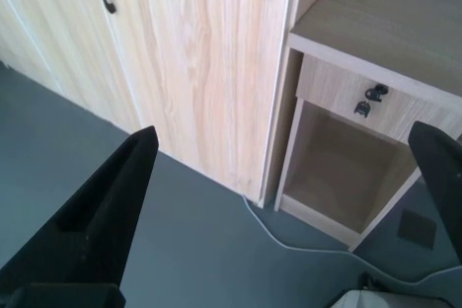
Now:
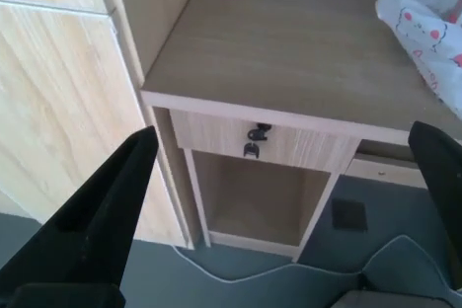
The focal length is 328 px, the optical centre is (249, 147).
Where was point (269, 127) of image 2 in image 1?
[387, 91]
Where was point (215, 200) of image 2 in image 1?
[296, 168]
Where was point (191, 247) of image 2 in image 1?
[260, 205]
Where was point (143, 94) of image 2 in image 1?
[290, 36]
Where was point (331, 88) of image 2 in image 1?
[454, 70]
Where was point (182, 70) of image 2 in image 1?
[324, 26]
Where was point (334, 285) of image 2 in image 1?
[384, 285]
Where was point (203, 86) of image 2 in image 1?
[340, 41]
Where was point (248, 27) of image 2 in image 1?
[386, 7]
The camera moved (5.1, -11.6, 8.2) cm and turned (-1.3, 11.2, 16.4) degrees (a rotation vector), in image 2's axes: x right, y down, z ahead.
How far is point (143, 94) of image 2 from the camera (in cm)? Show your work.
Match in image 1: (290, 36)
Lens distortion: small
With the camera's turn undone = (290, 36) rotated by (1.3, -11.2, -16.4) degrees = (192, 29)
Disparity in y = 29 - 94 = -65 px
Pixels from centre = 29 - 147 = -118 px
Depth = (focal length * move down - pixels from centre * move ahead) / disparity = (328 * (-11.6) - (-118) * 8.2) / (-65) = (-3804.8 - (-967.6)) / (-65) = -2837.2 / (-65) = 43.6 cm
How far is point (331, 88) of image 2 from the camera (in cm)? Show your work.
Match in image 1: (454, 70)
Lens distortion: small
With the camera's turn undone = (454, 70) rotated by (1.3, -11.2, -16.4) degrees = (348, 27)
Disparity in y = 27 - 88 = -61 px
Pixels from centre = 27 - 147 = -120 px
Depth = (focal length * move down - pixels from centre * move ahead) / disparity = (328 * (-11.6) - (-120) * 8.2) / (-61) = (-3804.8 - (-984)) / (-61) = -2820.8 / (-61) = 46.2 cm
